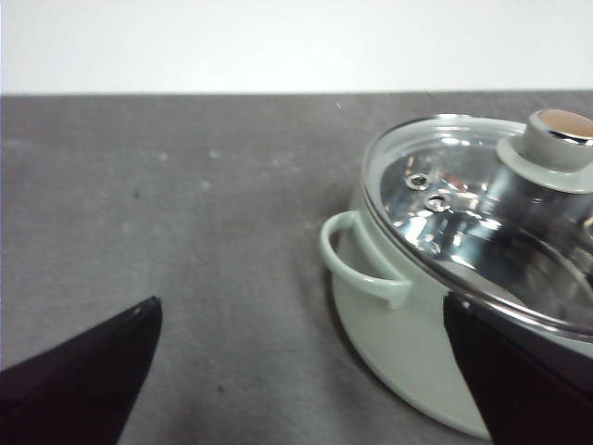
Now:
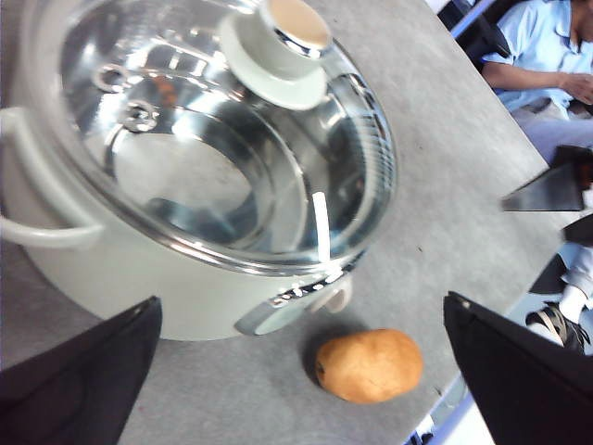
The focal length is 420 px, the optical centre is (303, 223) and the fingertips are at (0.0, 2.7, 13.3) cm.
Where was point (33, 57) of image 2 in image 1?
[367, 176]
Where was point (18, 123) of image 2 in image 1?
[356, 219]
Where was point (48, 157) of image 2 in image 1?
[375, 233]
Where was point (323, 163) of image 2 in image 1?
out of view
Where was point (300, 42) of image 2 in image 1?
[575, 136]
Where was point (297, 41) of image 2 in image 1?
[572, 136]
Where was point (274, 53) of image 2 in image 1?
[551, 150]
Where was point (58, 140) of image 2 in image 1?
[383, 218]
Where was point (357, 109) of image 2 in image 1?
out of view
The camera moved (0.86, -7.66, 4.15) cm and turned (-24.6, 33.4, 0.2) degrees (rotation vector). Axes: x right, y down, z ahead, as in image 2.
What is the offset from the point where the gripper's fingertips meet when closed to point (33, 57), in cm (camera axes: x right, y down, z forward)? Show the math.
Match in image 1: (367, 176)
Lens distortion: small
With the camera's turn undone = (367, 176) rotated by (24.6, -33.4, -0.2) degrees = (93, -51)
Parallax in y = -51 - 57 = -108 px
Pixels from centre = -51 - 223 = -274 px
Depth = (focal length × move down - pixels from centre × move ahead) / parallax = (420 × (-7.66) - (-274) × 4.15) / (-108) = (-3217.2 - (-1137.1)) / (-108) = -2080.1 / (-108) = 19.3 cm
Right of the camera = (x - centre x) × depth / focal length = (33 - 303) × 19.3 / 420 = -12.4 cm
Down from the camera = (y - centre y) × depth / focal length = (57 - 223) × 19.3 / 420 = -7.6 cm
From the fingertips = (right, down, depth) - fingertips = (-12.4, -7.6, 19.3) - (0.0, 2.7, 13.3) = (-12.4, -10.3, 6.0) cm
Between the fingers? no
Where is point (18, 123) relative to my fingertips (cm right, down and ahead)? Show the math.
Match in image 1: (356, 219)
Lens distortion: small
With the camera's turn undone = (356, 219) rotated by (24.6, -33.4, -0.2) degrees = (82, 8)
Parallax in y = 8 - 123 = -115 px
Pixels from centre = 8 - 223 = -215 px
Depth = (focal length × move down - pixels from centre × move ahead) / parallax = (420 × (-7.66) - (-215) × 4.15) / (-115) = (-3217.2 - (-892.25)) / (-115) = -2324.95 / (-115) = 20.2 cm
Right of the camera = (x - centre x) × depth / focal length = (18 - 303) × 20.2 / 420 = -13.7 cm
Down from the camera = (y - centre y) × depth / focal length = (123 - 223) × 20.2 / 420 = -4.8 cm
From the fingertips = (right, down, depth) - fingertips = (-13.7, -4.8, 20.2) - (0.0, 2.7, 13.3) = (-13.7, -7.5, 6.9) cm
Between the fingers? no
